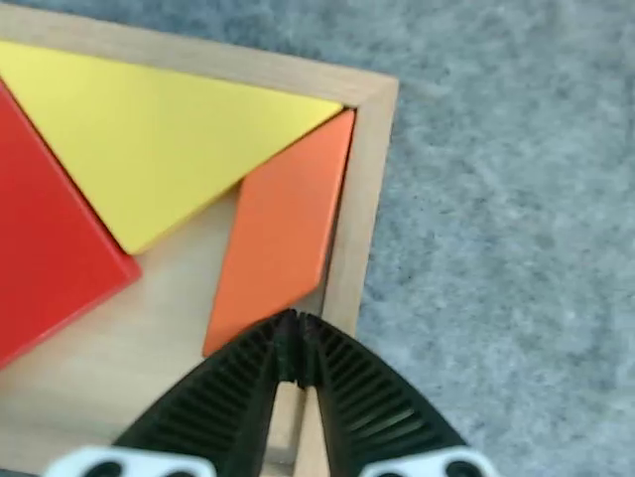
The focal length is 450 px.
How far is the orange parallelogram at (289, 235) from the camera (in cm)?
11.7
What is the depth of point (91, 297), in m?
0.115
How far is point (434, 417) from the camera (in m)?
0.085
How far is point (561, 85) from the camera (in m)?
0.129
